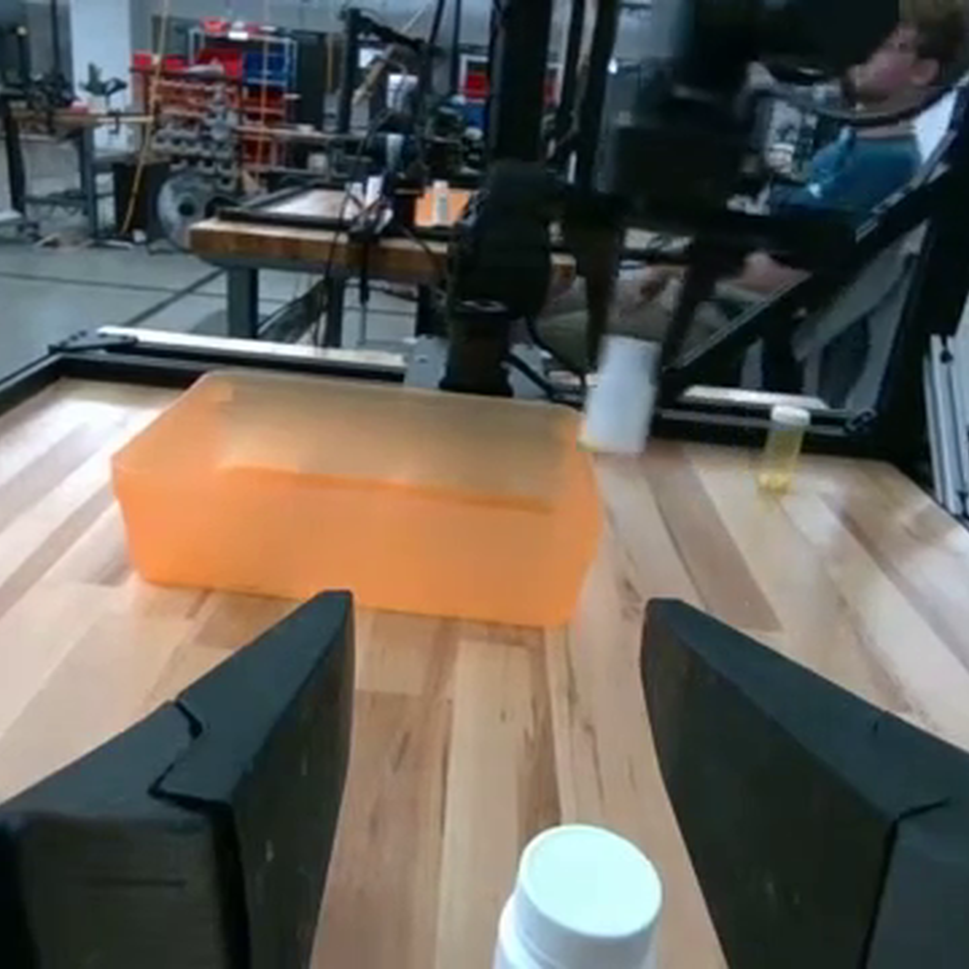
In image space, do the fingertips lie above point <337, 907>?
Yes.
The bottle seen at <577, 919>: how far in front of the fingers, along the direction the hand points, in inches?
2.6 inches.
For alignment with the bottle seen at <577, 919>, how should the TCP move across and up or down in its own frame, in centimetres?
Right: 2.5 centimetres; down: 11.3 centimetres.
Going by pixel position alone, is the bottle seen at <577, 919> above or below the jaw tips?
Below.
